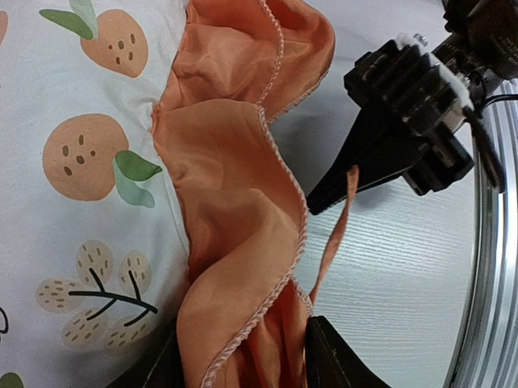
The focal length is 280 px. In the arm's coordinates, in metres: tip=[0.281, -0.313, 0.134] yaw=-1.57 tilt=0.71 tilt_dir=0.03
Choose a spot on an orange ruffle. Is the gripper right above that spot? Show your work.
Orange ruffle: at (235, 201)
Spot straight below the gripper: (250, 331)
Gap right in the image ≈ -0.005 m
Gap up in the image ≈ 0.050 m
Image right, in the arm's axes = (cos(yaw), sin(yaw)) = (cos(-1.57), sin(-1.57)) = (0.001, -1.000)
Image up, in the arm's axes = (-sin(yaw), cos(yaw)) = (1.000, 0.001)
Move = gap right · image right + gap up · image up = -0.005 · (0.001, -1.000) + 0.050 · (1.000, 0.001) = (0.050, 0.005) m
Target = tip + move = (0.281, -0.313) + (0.050, 0.005) = (0.331, -0.308) m
Distance to move = √(0.050² + 0.005²) = 0.050 m
Lined up (within 0.02 m)? 0.050 ≥ 0.02, so no
